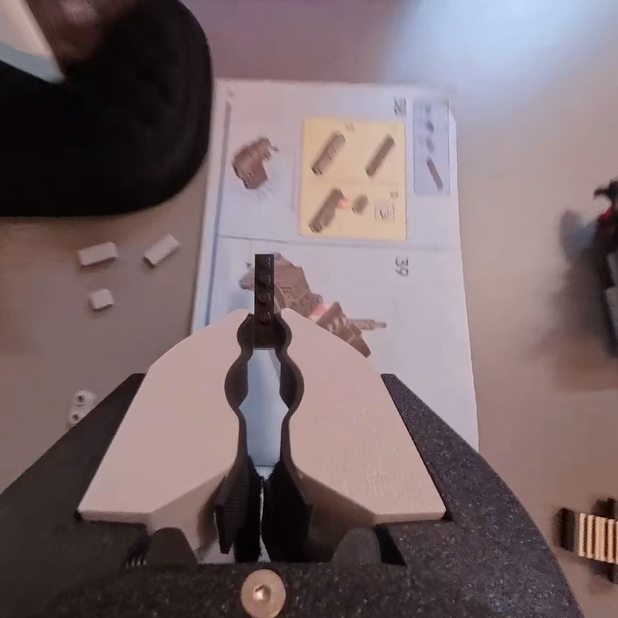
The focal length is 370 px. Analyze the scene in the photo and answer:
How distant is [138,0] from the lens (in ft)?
0.63

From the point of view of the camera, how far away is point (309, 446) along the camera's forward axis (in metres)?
0.07

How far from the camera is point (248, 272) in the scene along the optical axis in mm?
178

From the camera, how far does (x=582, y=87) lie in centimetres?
22.8

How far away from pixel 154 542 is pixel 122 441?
2.4 centimetres

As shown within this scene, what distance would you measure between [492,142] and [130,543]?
0.23 meters

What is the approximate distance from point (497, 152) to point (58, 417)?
0.820 feet

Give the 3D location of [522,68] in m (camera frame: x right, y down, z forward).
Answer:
(0.112, -0.128, 0.228)

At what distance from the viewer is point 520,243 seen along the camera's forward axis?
0.20 m

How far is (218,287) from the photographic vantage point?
17.4cm

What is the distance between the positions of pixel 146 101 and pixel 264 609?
0.20 metres

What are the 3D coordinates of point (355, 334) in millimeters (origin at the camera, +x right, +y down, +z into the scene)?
(20, 13, 175)

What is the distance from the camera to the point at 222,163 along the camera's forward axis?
0.19 m

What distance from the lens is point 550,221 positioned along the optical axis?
0.20 metres

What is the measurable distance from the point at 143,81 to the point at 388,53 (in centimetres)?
13.2

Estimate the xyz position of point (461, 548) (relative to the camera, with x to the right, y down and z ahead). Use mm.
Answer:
(24, 39, 60)

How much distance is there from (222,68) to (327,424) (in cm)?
20.8

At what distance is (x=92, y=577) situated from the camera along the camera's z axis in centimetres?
4.8
